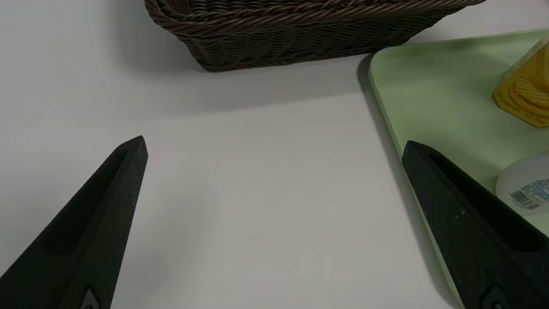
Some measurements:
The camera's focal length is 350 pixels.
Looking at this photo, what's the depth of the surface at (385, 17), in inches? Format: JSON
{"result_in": 12.0}
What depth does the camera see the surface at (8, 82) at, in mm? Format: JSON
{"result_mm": 335}
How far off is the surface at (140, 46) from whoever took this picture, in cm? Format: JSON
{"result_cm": 37.0}
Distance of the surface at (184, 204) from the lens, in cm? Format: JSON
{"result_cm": 29.6}
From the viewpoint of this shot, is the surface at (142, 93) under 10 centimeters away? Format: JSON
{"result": false}
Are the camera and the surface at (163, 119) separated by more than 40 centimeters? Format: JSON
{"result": false}
